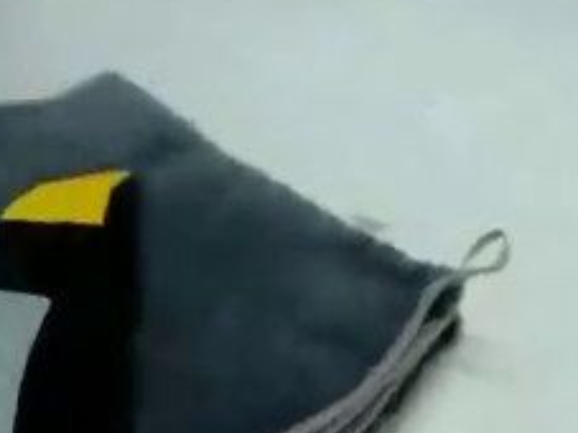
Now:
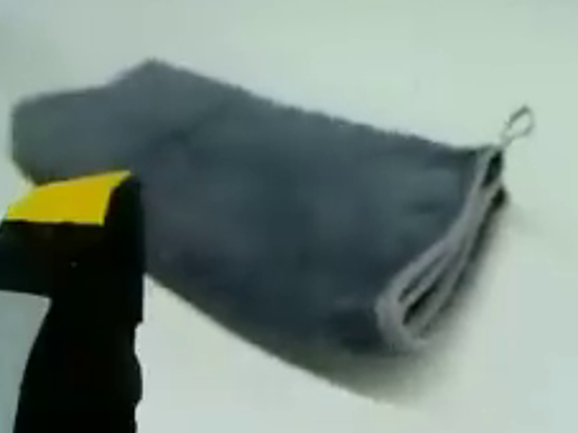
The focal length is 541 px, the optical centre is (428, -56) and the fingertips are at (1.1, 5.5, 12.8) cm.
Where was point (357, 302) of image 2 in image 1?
out of view
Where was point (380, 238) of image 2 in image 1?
[270, 375]
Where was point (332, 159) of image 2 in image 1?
[257, 243]
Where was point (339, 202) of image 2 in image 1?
[243, 307]
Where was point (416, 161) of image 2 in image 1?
[352, 265]
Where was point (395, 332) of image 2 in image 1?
out of view
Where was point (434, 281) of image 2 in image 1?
out of view
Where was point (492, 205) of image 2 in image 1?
[437, 342]
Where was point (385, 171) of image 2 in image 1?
[311, 273]
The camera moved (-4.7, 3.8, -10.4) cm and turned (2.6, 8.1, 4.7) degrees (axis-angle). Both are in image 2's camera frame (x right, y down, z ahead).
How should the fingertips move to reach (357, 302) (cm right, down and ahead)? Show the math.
Match in image 1: out of view, so can't triangulate
Estimated depth ≈ 19.3 cm
Right of the camera ≈ -3.0 cm
Down from the camera ≈ 15.3 cm
From the fingertips = (right, down, depth) − fingertips = (-3.0, 15.3, 19.3) − (1.1, 5.5, 12.8) = (-4.1, 9.8, 6.5) cm
Between the fingers? no
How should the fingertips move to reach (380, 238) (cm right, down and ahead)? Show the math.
Match in image 1: (270, 375)
Lens distortion: too large to triangulate
Estimated depth ≈ 24.9 cm
Right of the camera ≈ -2.5 cm
Down from the camera ≈ 15.1 cm
From the fingertips = (right, down, depth) − fingertips = (-2.5, 15.1, 24.9) − (1.1, 5.5, 12.8) = (-3.6, 9.6, 12.1) cm
Between the fingers? no
